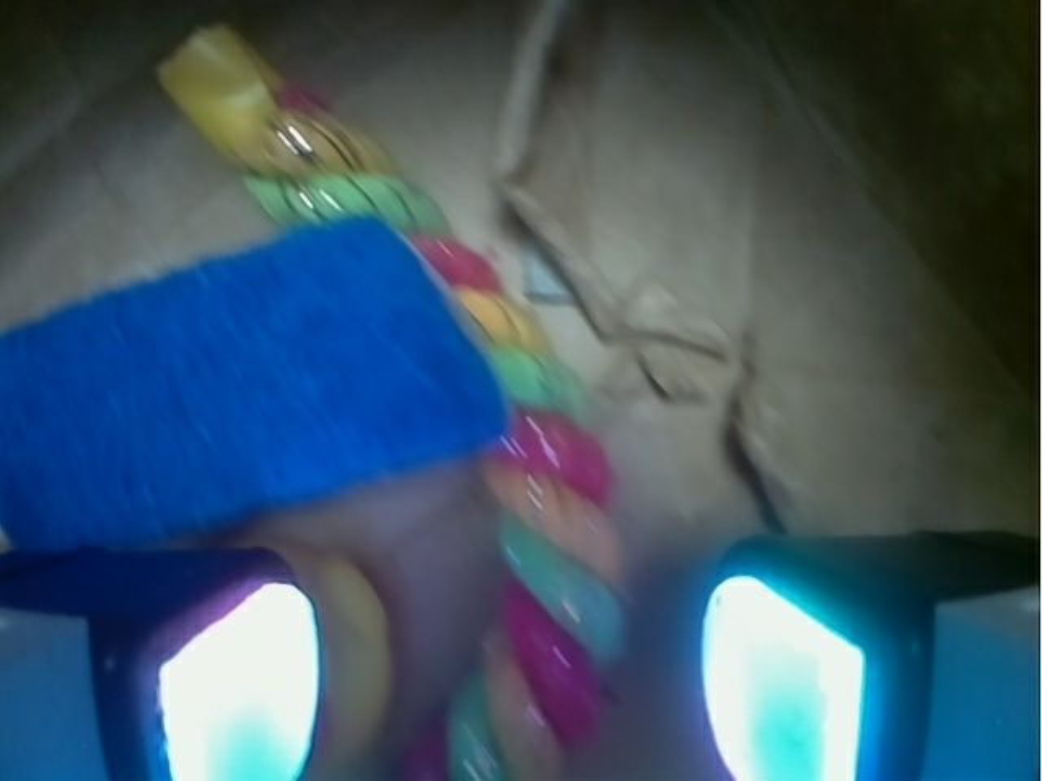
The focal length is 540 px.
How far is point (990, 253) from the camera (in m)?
0.09
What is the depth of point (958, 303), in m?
0.09
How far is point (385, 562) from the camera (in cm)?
8.3
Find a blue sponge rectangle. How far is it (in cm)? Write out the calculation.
Pixel: (266, 410)
Endpoints: (194, 268), (266, 508)
Size in the image = sqrt((266 - 194)^2 + (508 - 268)^2) = 251 px
Physical size ≈ 2.7 cm
Distance from the camera = focal length * physical size / size in the image = 540 * 2.7 / 251 = 5.8 cm
